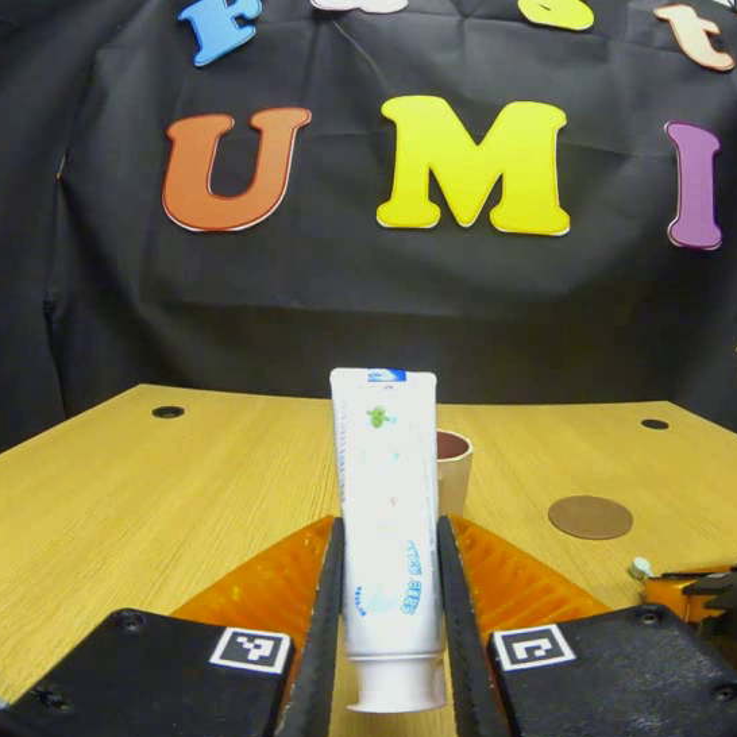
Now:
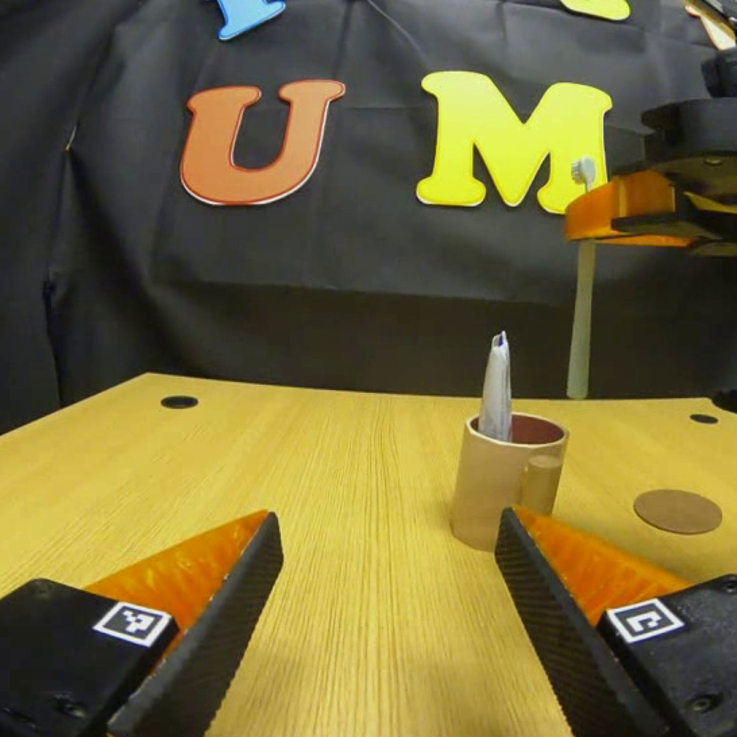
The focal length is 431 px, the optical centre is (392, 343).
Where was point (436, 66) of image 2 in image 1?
[396, 91]
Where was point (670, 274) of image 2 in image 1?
[622, 287]
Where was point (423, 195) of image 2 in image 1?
[382, 218]
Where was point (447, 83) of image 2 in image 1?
[405, 108]
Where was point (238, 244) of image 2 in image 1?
[217, 268]
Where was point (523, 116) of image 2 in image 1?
[477, 138]
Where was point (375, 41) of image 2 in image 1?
[340, 65]
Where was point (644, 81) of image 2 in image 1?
[604, 93]
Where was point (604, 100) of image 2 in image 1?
[558, 117]
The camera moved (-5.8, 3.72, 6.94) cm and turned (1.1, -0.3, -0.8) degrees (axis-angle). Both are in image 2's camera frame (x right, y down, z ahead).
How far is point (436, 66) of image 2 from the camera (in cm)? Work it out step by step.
Same point in image 1: (396, 91)
Lens distortion: too large to triangulate
Estimated depth ≈ 62.1 cm
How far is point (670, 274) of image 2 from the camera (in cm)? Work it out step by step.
Same point in image 1: (622, 287)
Lens distortion: too large to triangulate
Estimated depth ≈ 63.7 cm
